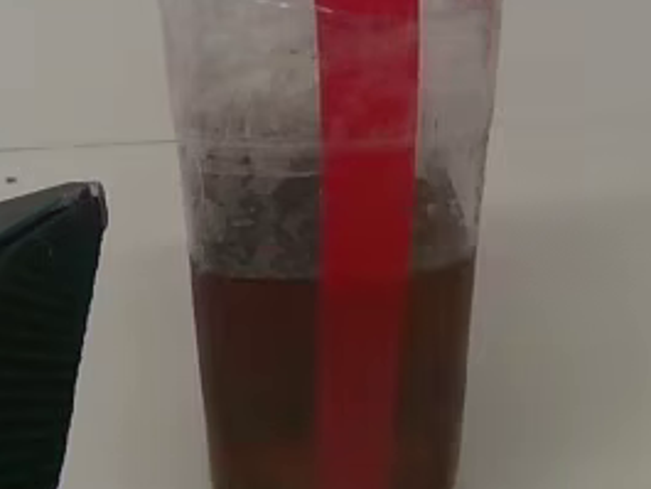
<question>depth of the drink at x=264, y=399
Tell me briefly.</question>
<answer>The camera depth at the drink at x=264, y=399 is 6.1 inches.</answer>
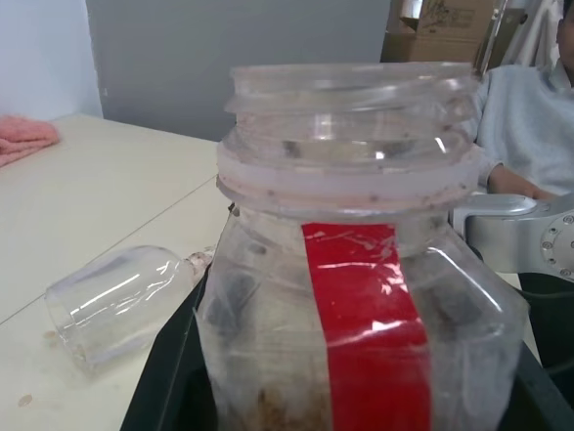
<question>depth of pixel x=53, y=420
Tell me briefly.</question>
<answer>The camera depth at pixel x=53, y=420 is 9.4 inches.</answer>
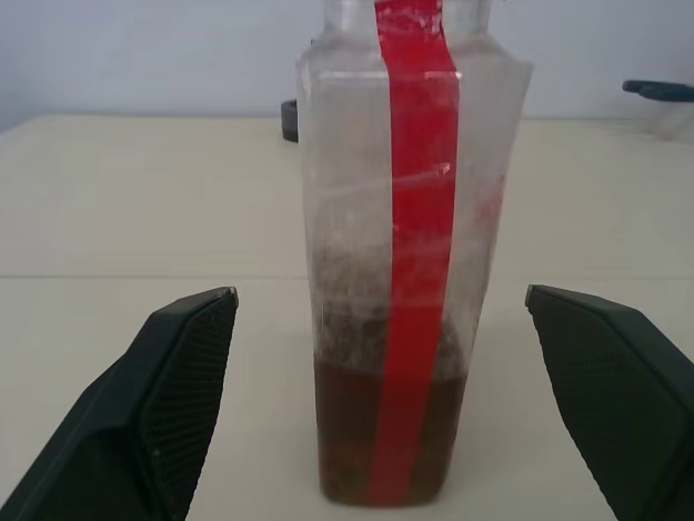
<question>depth of the drink at x=381, y=434
Tell me briefly.</question>
<answer>The camera depth at the drink at x=381, y=434 is 5.2 inches.</answer>
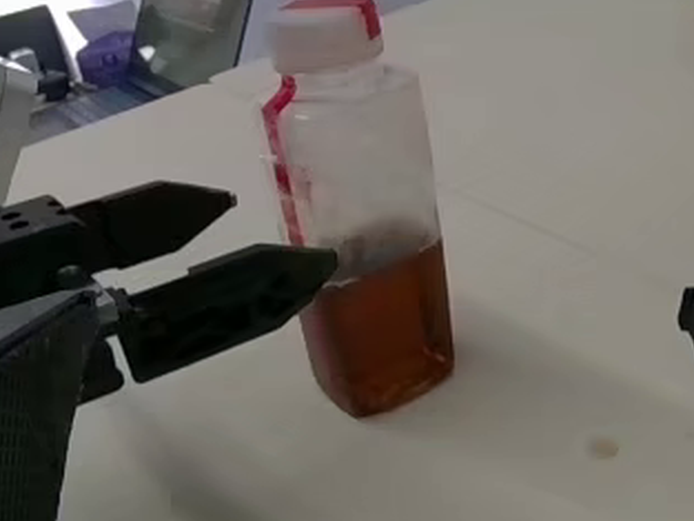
<question>depth of pixel x=222, y=83
Tell me briefly.</question>
<answer>The camera depth at pixel x=222, y=83 is 30.5 inches.</answer>
